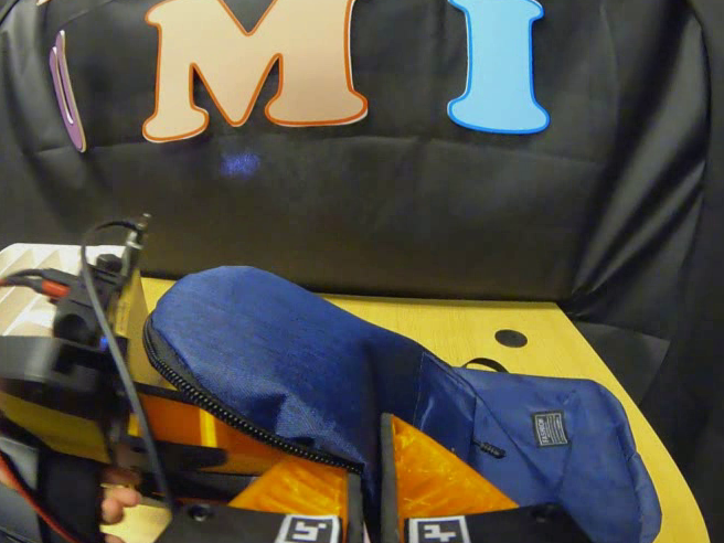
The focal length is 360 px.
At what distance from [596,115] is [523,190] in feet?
0.650

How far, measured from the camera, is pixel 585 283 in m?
0.541

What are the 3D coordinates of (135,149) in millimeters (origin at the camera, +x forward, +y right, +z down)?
(491, -399, -239)

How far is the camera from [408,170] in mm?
493

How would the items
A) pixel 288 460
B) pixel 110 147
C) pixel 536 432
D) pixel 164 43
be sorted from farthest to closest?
pixel 110 147
pixel 164 43
pixel 536 432
pixel 288 460

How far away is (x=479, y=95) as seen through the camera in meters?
0.430

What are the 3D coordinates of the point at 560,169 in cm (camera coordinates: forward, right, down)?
(46.5, 30.5, -18.0)

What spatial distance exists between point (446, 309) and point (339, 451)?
482 millimetres

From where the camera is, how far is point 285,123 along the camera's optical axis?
1.540 feet

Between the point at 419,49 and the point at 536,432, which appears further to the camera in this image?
the point at 419,49

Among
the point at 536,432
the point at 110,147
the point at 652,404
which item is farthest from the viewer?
the point at 652,404

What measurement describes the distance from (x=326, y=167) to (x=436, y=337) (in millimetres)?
324

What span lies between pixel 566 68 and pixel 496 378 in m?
0.514

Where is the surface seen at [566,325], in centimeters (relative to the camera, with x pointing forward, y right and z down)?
(51.2, 33.9, 10.2)

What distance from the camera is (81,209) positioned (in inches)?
21.67

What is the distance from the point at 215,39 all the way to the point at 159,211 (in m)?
0.347

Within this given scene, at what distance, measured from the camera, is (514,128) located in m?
0.446

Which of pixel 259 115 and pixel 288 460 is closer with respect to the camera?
pixel 288 460

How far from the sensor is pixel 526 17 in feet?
1.174

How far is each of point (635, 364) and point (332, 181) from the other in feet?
2.366

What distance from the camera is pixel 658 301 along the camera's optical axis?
1.730 ft

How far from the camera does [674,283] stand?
51.1cm
